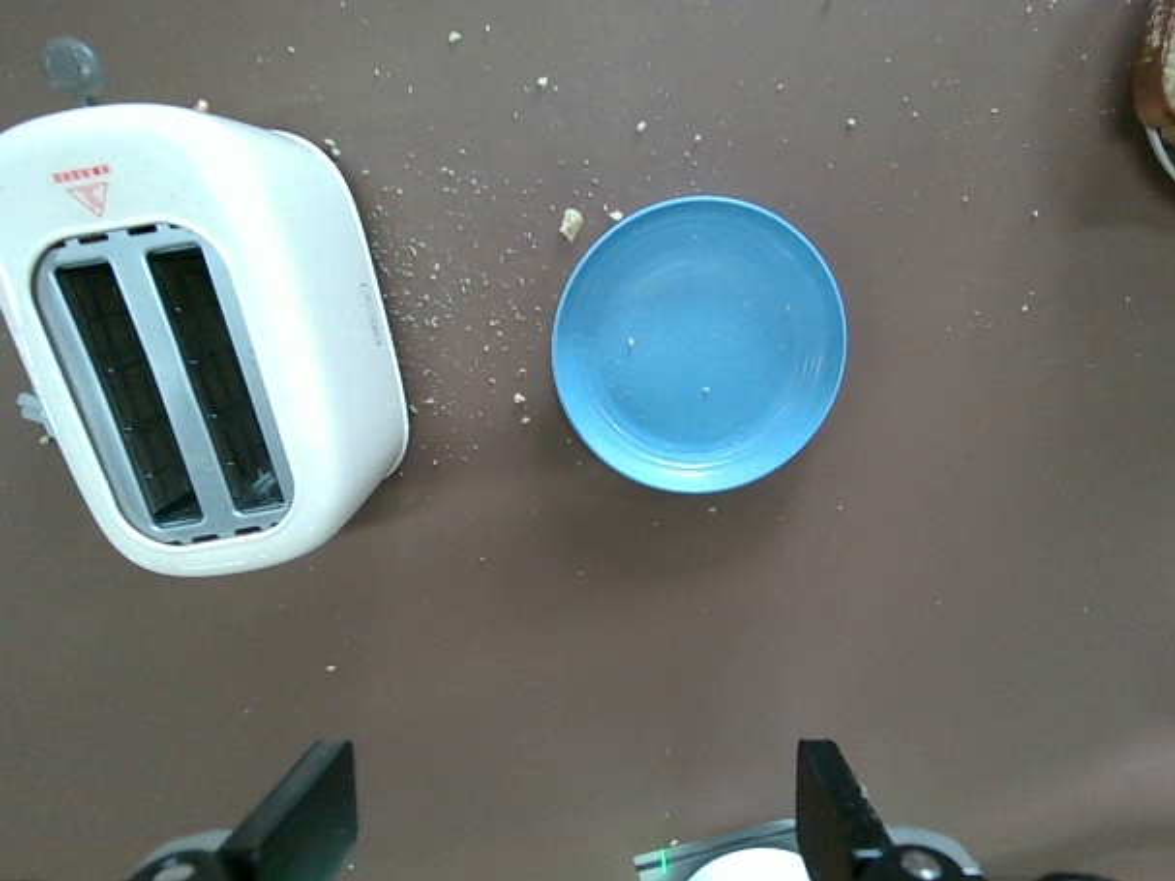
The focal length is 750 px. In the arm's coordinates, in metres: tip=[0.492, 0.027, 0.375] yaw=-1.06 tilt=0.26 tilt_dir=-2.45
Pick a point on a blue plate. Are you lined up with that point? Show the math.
Blue plate: at (699, 343)
Spot straight below the gripper: (583, 384)
Offset right in the picture: about 0.080 m
Offset up in the picture: about 0.024 m
Picture right, in the arm's axes = (cos(yaw), sin(yaw)) = (cos(-1.06), sin(-1.06)) = (0.489, -0.872)
Picture up, in the arm's axes = (-sin(yaw), cos(yaw)) = (0.872, 0.489)
Move = offset right * picture right + offset up * picture up = 0.080 * (0.489, -0.872) + 0.024 * (0.872, 0.489) = (0.060, -0.058) m
Target = tip + move = (0.492, 0.027) + (0.060, -0.058) = (0.552, -0.031) m
Length of the move = sqrt(0.060^2 + (-0.058)^2) = 0.083 m
Lined up (within 0.02 m)? 0.083 >= 0.02, so no
